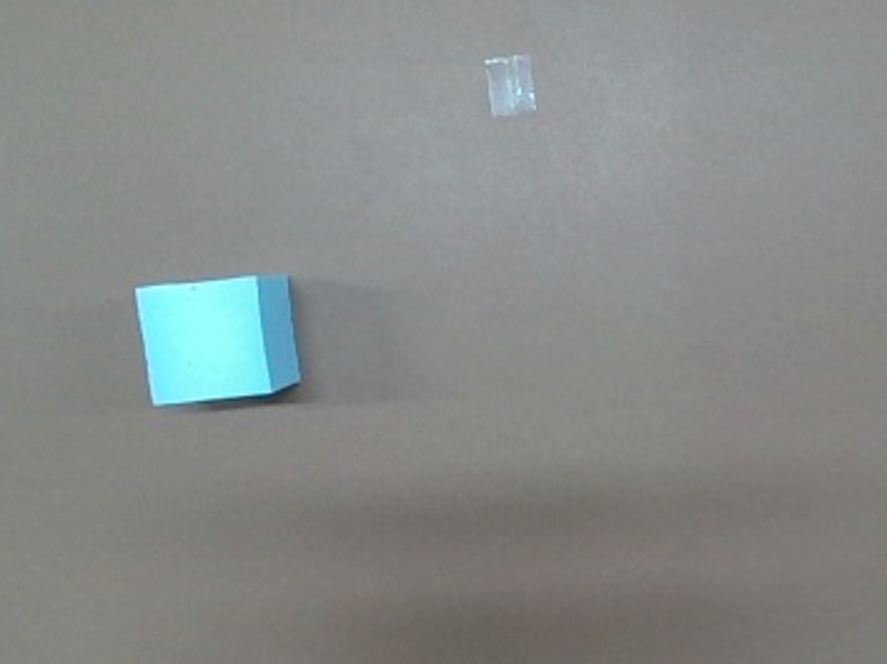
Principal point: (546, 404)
### Estimate the offset from the camera to the small pale scrap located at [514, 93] in centimetres, expressed along x right, y down, z forward.
(-1.7, -16.6, 51.9)

